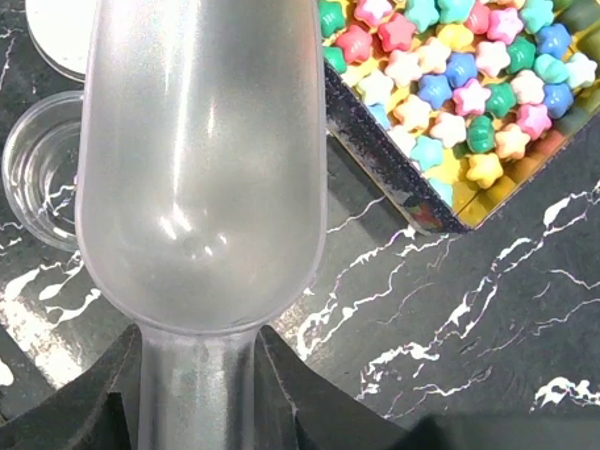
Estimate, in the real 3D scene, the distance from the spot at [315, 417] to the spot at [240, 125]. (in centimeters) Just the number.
7.1

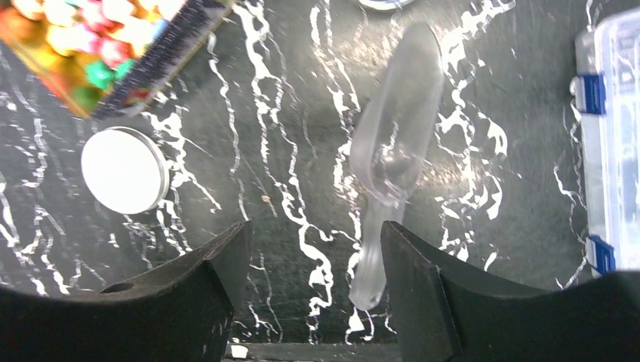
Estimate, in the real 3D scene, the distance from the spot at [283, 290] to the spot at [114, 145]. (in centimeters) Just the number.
21.1

